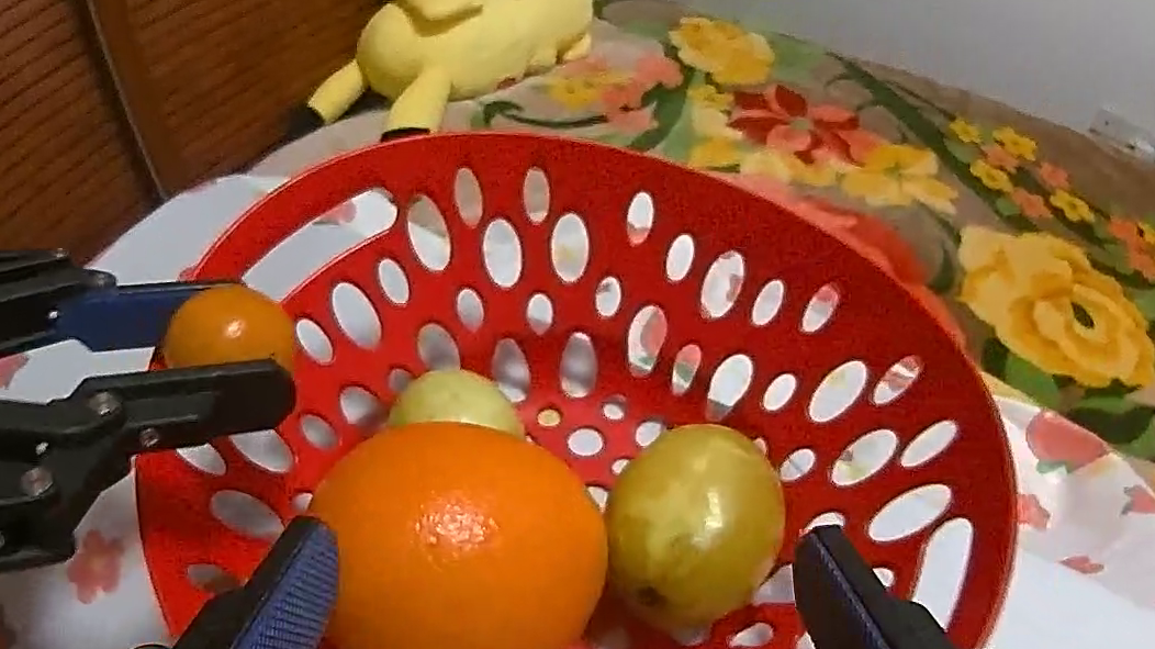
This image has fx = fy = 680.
Which side of the yellow-green fruit located at (x=694, y=522), right or left in the camera view, faces away from the small orange located at (x=227, y=328)?
A) left
B) right

B)

From the camera's view, to catch the small orange located at (x=227, y=328) before it topples sideways into the yellow-green fruit located at (x=694, y=522), put the support on its right or left side?
A) right
B) left

A)

